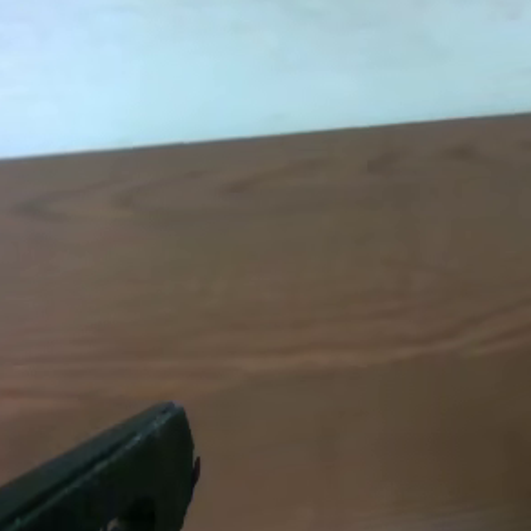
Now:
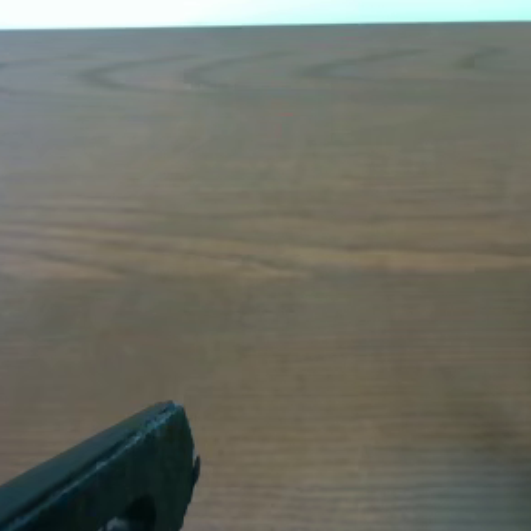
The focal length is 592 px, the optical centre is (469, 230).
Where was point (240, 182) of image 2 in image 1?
[182, 303]
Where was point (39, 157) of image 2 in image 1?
out of view
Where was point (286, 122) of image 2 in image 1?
[217, 240]
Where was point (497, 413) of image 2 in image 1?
[411, 481]
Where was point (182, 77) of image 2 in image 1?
[116, 203]
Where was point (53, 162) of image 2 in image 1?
[4, 300]
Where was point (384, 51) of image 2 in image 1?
[299, 161]
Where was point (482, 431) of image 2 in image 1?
[400, 497]
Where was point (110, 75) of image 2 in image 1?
[46, 206]
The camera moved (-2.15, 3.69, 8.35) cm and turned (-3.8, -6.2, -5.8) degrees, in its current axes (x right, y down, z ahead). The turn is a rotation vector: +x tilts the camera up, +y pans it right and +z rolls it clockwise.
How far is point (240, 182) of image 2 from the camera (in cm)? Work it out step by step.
In image 1: (182, 303)
Lens distortion: small
With the camera's turn undone = (182, 303) rotated by (3.8, 6.2, 5.8) degrees = (255, 236)
Parallax in y = 236 − 182 = 54 px
Pixels from centre = 236 − 230 = 6 px
Depth = (focal length × move down − pixels from centre × move ahead) ÷ parallax = (592 × 3.69 − 6 × 8.35) ÷ 54 = (2184.48 − 50.1) ÷ 54 = 2134.38 ÷ 54 = 39.5 cm
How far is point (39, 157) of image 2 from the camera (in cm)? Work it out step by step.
In image 1: out of view, so can't triangulate
Estimated depth ≈ 41.2 cm
